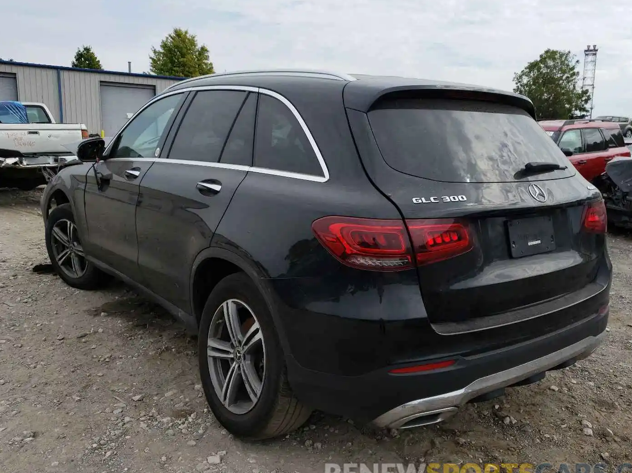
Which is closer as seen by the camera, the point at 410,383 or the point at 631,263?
the point at 410,383

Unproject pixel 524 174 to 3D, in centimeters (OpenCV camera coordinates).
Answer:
(96, -28, 250)

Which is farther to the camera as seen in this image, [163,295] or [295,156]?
[163,295]

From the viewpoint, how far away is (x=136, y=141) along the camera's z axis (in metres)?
3.97

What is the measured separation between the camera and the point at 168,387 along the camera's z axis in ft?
11.0

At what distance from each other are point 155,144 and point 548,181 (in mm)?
2436

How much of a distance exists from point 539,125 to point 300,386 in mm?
1882

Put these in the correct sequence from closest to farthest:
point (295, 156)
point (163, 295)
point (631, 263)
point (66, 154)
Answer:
point (295, 156), point (163, 295), point (631, 263), point (66, 154)

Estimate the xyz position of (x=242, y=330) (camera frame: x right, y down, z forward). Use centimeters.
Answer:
(-36, 45, 269)

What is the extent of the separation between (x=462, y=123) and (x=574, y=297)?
97cm

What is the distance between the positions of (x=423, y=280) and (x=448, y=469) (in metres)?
1.07

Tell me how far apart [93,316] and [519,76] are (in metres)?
56.9

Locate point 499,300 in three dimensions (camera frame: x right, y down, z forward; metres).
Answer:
(0.76, 0.26, 2.26)

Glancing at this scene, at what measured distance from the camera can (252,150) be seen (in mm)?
2786

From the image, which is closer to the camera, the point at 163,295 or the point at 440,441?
the point at 440,441

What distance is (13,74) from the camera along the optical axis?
803 inches

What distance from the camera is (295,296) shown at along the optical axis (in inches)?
88.5

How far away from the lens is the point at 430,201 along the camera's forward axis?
7.04 feet

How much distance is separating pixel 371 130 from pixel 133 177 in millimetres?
2005

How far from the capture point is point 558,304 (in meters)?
2.46

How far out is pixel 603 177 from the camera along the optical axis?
805 cm

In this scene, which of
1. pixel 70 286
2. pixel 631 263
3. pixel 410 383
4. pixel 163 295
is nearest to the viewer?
pixel 410 383

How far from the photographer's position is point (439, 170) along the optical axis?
2276 millimetres
